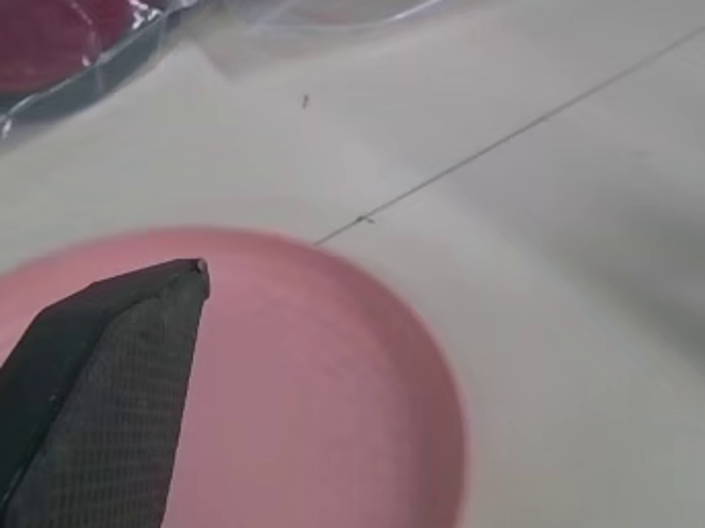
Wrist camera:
Query: How much farther than pixel (496, 268) is pixel (159, 105) from the camera, in cm? Leave out the unit.
Result: 10.7
Query: How much is the distance from pixel (457, 395) to pixel (434, 241), in cm? Leave out the unit.
Result: 9.6
Query: Tell which is farther away: pixel (465, 516) or pixel (264, 290).
Result: pixel (264, 290)
Query: Give an estimate of the distance between pixel (496, 268) and pixel (159, 105). Give it in cm. Leave out the unit.
Result: 21.3
Query: Pixel (457, 395) — depth, in cm? Leave out the unit.
Result: 26.8
